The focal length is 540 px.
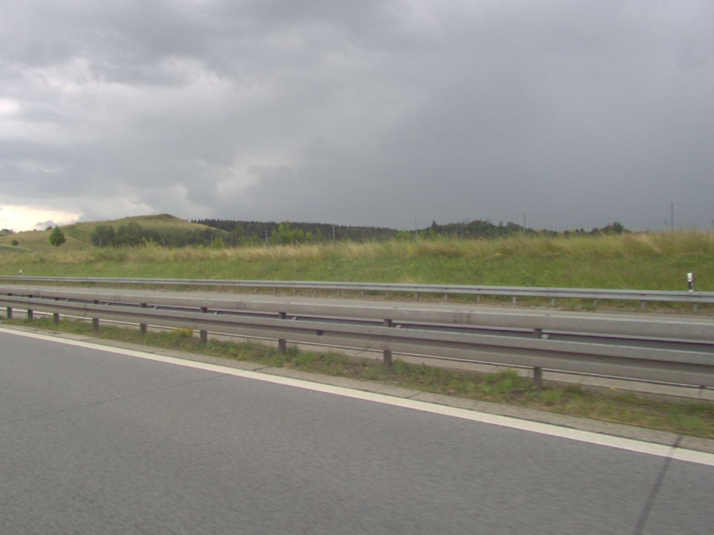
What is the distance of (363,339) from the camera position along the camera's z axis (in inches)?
299

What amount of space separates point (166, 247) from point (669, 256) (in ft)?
101

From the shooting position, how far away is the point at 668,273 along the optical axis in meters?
20.1

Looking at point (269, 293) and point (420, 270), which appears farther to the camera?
point (269, 293)

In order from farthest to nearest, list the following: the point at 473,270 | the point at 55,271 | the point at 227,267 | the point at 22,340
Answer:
the point at 55,271
the point at 227,267
the point at 473,270
the point at 22,340

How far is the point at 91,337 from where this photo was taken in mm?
11106

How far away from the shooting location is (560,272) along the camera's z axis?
72.4 feet

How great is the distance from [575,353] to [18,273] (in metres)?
49.9

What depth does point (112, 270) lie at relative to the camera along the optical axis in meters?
40.3

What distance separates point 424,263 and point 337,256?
219 inches

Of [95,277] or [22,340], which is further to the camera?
[95,277]

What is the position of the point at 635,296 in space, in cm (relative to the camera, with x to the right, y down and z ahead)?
(873, 89, 1851)

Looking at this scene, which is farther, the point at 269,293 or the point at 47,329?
the point at 269,293

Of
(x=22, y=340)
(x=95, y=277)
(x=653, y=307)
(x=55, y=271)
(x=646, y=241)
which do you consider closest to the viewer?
(x=22, y=340)

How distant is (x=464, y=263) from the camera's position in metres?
24.8

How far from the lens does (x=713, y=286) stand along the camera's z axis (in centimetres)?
1895

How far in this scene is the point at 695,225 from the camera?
21.6 m

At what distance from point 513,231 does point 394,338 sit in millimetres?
19080

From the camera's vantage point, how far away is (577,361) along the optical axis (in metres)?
6.10

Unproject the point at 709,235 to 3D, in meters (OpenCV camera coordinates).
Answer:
(12.27, -1.12, 20.87)

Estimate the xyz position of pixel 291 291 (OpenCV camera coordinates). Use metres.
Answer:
(-3.38, 1.17, 27.50)

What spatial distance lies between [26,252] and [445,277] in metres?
48.5

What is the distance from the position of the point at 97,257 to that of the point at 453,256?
31.7 meters
